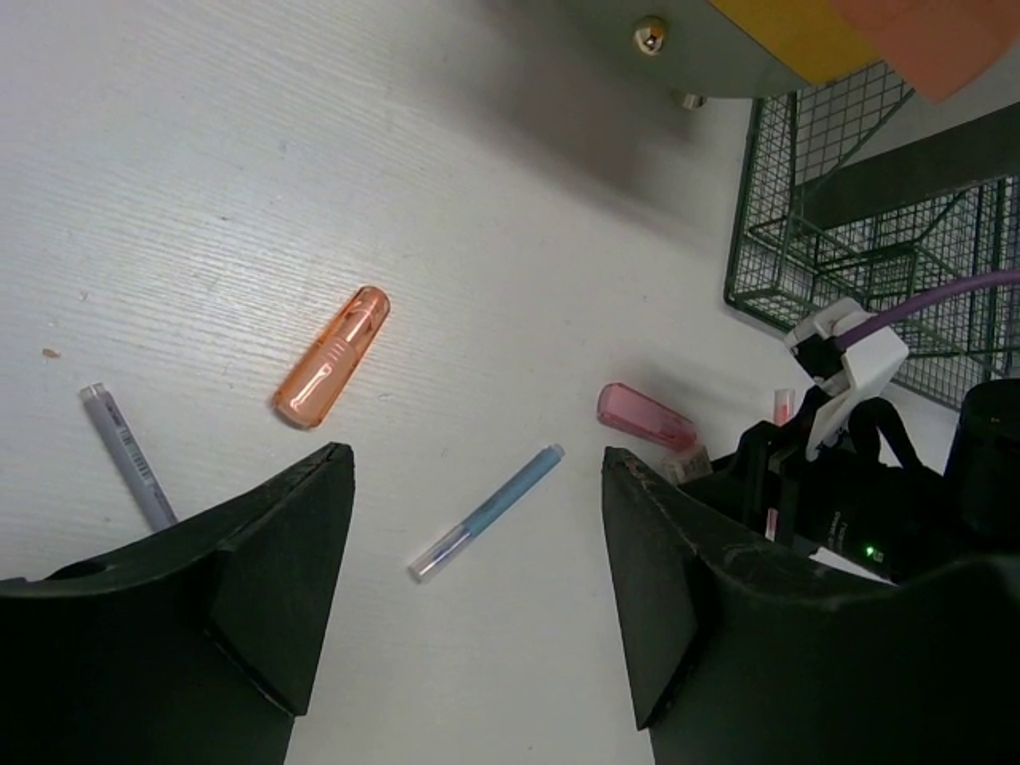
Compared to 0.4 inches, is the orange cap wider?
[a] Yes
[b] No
a
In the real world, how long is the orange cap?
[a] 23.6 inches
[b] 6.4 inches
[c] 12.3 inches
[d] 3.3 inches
d
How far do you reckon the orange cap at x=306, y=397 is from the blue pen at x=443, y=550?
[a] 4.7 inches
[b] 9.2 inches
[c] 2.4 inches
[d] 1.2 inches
a
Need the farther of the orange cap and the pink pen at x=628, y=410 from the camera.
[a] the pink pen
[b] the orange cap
a
